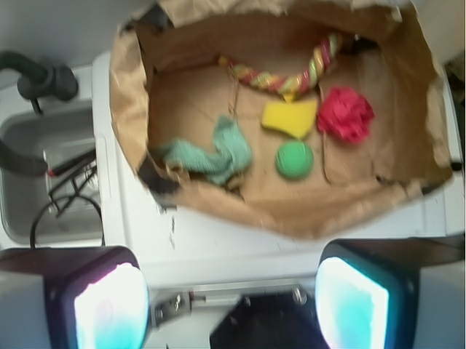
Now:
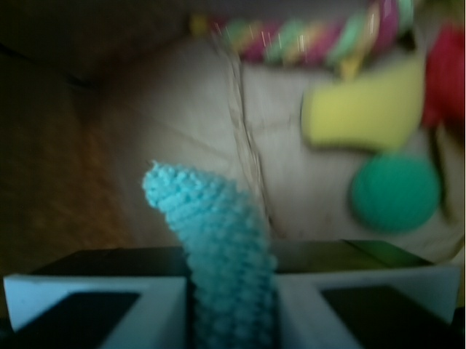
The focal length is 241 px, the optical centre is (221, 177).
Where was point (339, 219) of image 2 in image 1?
[271, 170]
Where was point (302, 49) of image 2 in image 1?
[268, 84]
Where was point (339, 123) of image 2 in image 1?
[276, 120]
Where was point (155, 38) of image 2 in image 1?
[199, 59]
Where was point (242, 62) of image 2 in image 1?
[239, 83]
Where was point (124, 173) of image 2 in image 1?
[164, 125]
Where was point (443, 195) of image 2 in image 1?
[322, 167]
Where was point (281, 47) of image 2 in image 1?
[259, 81]
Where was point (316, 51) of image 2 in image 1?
[273, 87]
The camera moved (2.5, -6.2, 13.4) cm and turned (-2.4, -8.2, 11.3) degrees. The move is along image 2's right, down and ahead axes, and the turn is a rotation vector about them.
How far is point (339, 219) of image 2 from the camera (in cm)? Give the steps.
In image 1: (271, 170)
Lens distortion: small
With the camera's turn undone = (271, 170) rotated by (2.4, 8.2, -11.3) degrees = (305, 146)
Parallax in y = 146 - 219 = -73 px
Pixels from centre = 146 - 177 = -31 px
Depth = (focal length * move down - pixels from centre * move ahead) / parallax = (241 * (-6.2) - (-31) * 13.4) / (-73) = (-1494.2 - (-415.4)) / (-73) = -1078.8 / (-73) = 14.8 cm
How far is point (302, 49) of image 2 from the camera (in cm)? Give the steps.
In image 1: (268, 84)
Lens distortion: too large to triangulate
Estimated depth ≈ 11.7 cm
